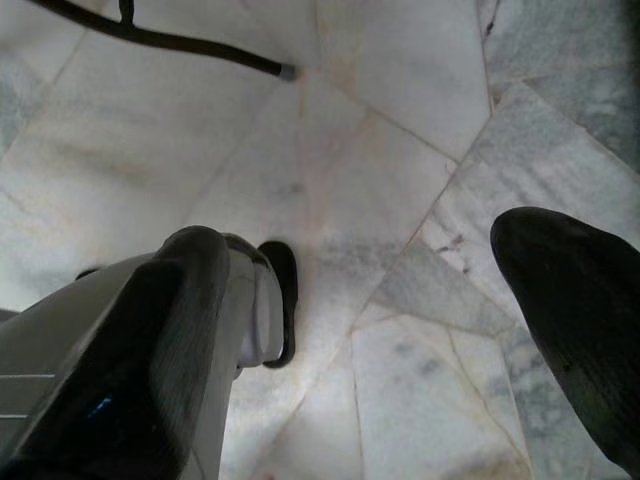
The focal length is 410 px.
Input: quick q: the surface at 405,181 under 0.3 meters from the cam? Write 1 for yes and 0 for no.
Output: 0
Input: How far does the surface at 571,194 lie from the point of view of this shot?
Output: About 0.625 meters
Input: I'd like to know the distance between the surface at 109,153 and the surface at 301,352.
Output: About 0.448 meters
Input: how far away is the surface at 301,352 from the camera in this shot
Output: About 0.637 meters
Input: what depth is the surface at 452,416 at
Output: About 0.625 meters
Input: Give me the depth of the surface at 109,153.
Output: About 0.651 meters
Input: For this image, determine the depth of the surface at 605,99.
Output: About 0.626 meters
